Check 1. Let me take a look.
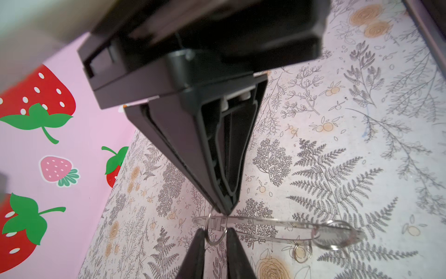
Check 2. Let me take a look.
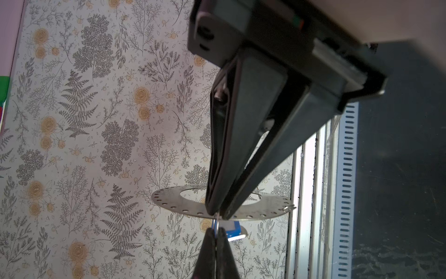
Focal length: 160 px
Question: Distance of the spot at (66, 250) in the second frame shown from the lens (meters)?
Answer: 0.361 m

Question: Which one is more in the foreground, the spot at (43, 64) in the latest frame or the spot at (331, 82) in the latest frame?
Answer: the spot at (331, 82) in the latest frame

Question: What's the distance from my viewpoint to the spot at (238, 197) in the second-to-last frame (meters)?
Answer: 0.108 m

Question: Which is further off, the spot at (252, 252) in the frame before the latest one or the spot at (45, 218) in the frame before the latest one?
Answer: the spot at (45, 218) in the frame before the latest one

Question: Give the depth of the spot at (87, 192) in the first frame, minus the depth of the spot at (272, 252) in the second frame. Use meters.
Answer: 0.155 m

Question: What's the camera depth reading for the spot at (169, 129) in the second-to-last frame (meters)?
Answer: 0.060 m

